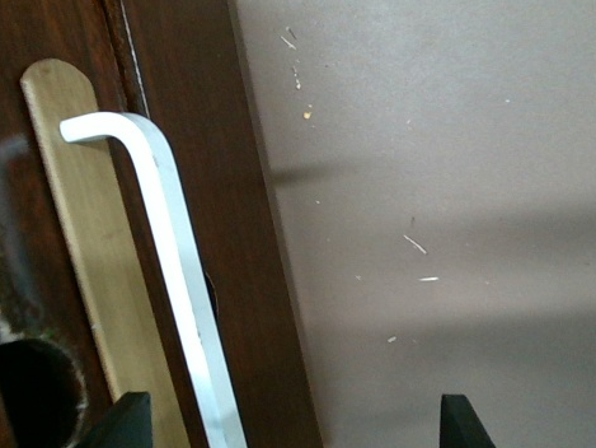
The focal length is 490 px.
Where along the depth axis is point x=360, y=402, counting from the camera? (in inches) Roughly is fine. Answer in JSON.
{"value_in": 13}

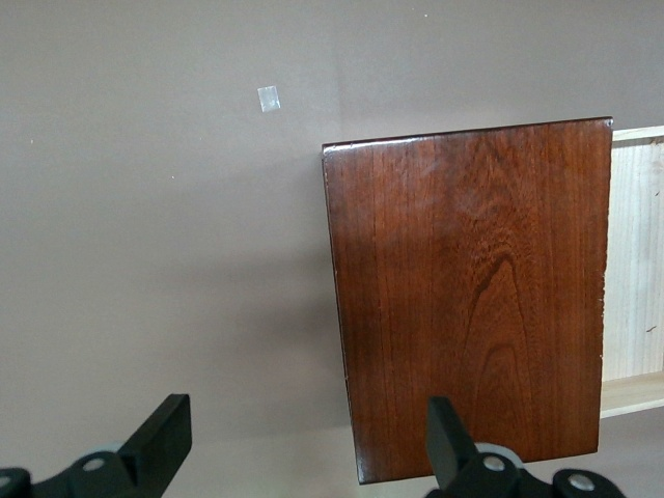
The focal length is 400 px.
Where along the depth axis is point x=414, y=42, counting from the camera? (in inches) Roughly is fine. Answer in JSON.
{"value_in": 21}

